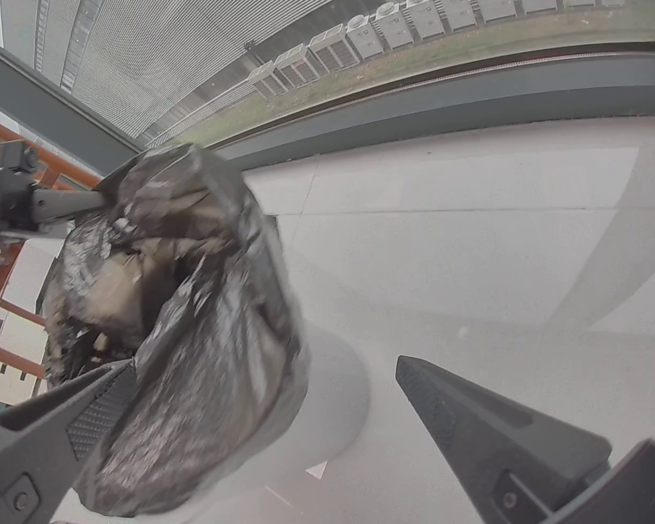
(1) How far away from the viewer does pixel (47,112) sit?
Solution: Approx. 542 millimeters.
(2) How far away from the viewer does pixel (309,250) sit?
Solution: Approx. 471 millimeters.
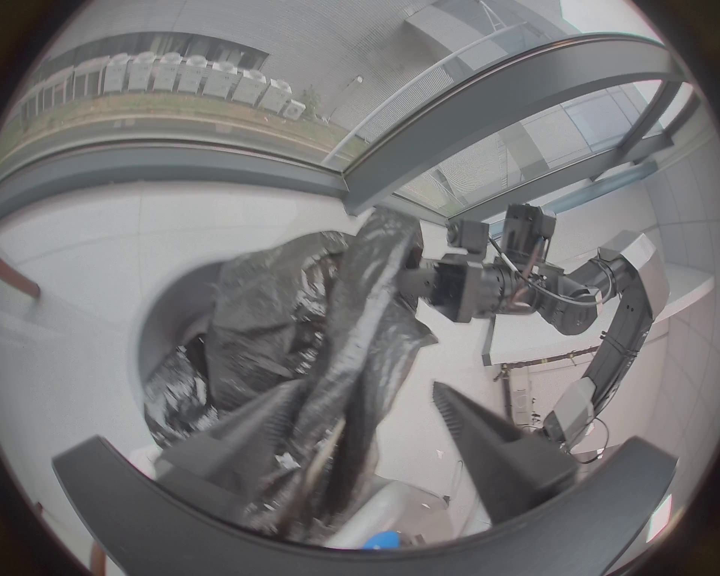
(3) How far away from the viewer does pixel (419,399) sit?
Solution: Approx. 772 millimeters.
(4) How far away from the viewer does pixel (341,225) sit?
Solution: Approx. 701 millimeters.
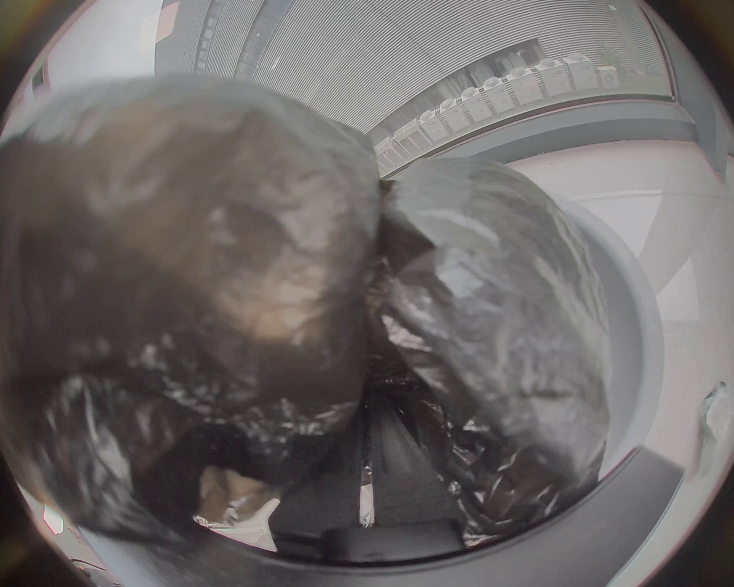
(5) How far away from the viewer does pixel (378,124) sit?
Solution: Approx. 437 millimeters.
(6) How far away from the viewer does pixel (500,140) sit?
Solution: Approx. 311 millimeters.
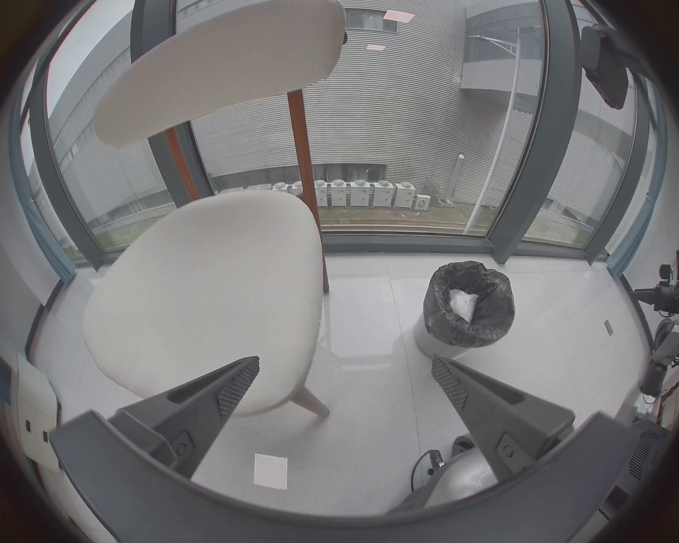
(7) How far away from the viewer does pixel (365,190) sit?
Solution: Approx. 738 millimeters.
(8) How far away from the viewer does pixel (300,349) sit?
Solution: Approx. 139 millimeters.
